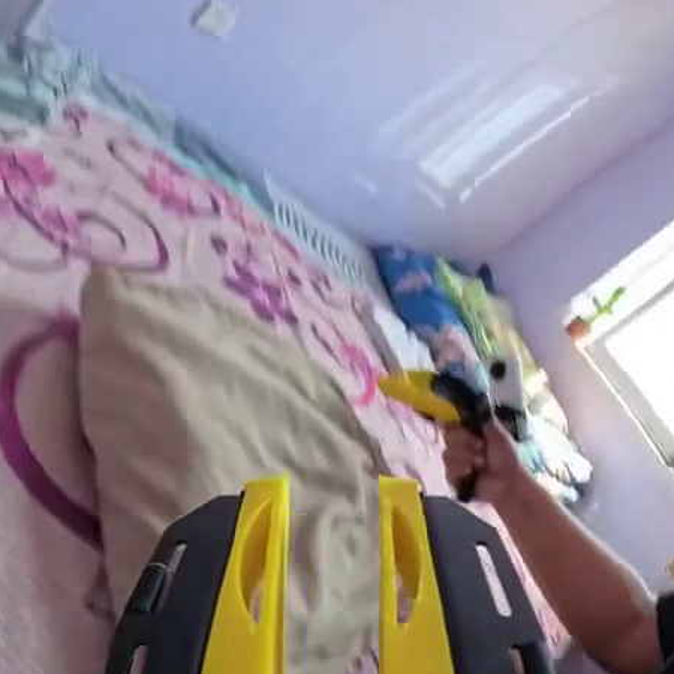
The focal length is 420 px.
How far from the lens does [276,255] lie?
39.36 inches

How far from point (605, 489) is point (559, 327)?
2.710 ft

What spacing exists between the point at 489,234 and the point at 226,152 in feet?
4.895

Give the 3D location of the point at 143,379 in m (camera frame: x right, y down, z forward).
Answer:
(-0.139, 0.024, 0.286)

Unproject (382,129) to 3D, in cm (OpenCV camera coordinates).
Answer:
(19.0, -91.6, 178.9)

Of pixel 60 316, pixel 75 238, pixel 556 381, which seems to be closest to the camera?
pixel 60 316

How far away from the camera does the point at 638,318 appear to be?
1.781m

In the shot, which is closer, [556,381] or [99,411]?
[99,411]

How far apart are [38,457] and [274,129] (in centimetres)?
169.2

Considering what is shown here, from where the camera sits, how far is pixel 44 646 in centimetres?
14.8

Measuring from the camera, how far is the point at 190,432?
0.271 metres

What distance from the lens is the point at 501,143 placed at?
196.2 cm

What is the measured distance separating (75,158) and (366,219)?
156.8 cm

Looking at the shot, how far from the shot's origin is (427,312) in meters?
1.613

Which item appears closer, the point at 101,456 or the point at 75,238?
the point at 101,456

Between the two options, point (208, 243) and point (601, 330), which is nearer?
point (208, 243)

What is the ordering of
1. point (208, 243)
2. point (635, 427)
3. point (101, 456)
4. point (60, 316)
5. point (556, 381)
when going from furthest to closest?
point (556, 381)
point (635, 427)
point (208, 243)
point (60, 316)
point (101, 456)

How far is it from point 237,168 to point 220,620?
4.883 feet

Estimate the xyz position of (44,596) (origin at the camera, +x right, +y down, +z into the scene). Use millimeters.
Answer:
(-171, 132, 171)

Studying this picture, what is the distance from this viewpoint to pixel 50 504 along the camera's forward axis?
22.5 centimetres

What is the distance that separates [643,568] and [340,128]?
85.20 inches

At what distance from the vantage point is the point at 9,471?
218mm

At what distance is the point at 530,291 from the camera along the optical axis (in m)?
2.157
